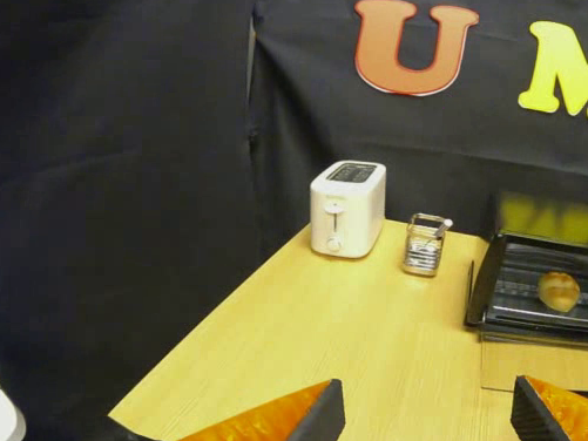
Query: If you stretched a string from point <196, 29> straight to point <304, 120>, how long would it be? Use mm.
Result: About 414 millimetres, straight-line.
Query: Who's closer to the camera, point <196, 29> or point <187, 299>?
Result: That would be point <196, 29>.
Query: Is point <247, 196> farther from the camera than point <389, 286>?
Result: yes
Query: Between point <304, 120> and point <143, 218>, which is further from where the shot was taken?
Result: That would be point <304, 120>.
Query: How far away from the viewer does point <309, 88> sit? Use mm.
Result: It's 936 millimetres away.
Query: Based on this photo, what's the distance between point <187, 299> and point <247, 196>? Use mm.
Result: They're about 361 millimetres apart.
